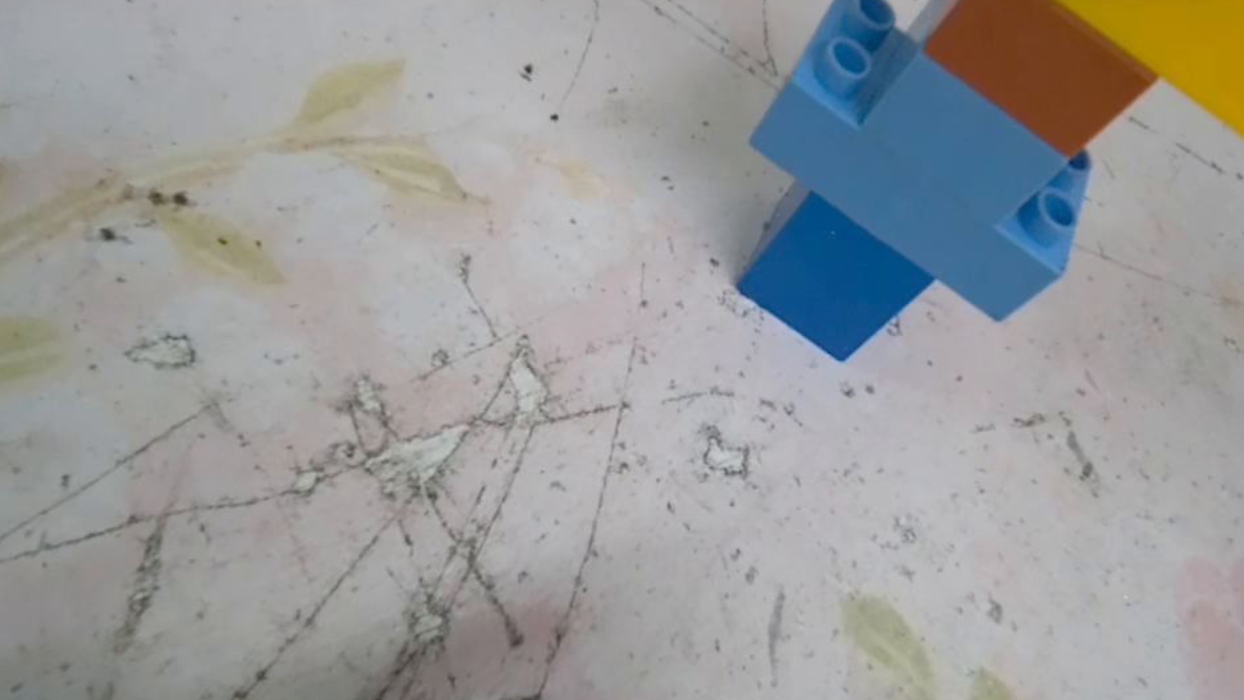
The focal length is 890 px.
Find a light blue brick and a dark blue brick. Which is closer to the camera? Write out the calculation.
Light blue brick: at (920, 161), depth ≈ 16.3 cm
Dark blue brick: at (831, 280), depth ≈ 20.0 cm
Compare the depths: 16.3 < 20.0
Answer: light blue brick
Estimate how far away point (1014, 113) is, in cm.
15.0
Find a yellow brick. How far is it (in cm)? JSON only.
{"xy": [1236, 37], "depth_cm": 12.8}
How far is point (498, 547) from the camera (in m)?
0.170
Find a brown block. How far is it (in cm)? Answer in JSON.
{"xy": [1030, 57], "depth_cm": 14.3}
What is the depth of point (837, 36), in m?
0.170
